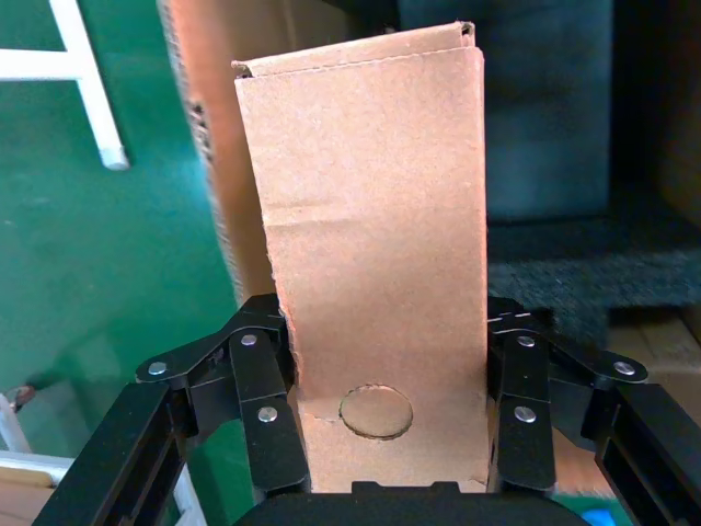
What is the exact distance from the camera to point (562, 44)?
0.40 meters

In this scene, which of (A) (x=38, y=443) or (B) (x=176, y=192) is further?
(A) (x=38, y=443)

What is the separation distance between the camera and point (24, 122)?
3.570 ft

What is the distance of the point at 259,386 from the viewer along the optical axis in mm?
106

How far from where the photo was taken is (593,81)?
41.0cm

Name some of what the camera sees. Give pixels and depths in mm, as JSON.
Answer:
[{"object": "small box", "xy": [374, 219], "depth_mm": 119}]

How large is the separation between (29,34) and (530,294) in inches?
42.10

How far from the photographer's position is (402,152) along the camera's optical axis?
11.3 centimetres

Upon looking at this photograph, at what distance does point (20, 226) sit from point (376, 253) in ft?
4.70

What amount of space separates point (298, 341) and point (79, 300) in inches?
54.90

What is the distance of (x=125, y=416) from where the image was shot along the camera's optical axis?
0.322 feet

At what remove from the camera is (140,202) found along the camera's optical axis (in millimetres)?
1089

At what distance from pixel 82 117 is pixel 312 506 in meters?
1.18

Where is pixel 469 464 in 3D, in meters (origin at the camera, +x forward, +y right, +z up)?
(0.142, 0.035, -0.060)

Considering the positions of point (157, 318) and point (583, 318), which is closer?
point (583, 318)

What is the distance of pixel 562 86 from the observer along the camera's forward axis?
416 mm

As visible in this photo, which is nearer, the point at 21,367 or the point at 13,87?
the point at 13,87

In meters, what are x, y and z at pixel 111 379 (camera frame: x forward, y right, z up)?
(1.438, -0.736, -0.359)
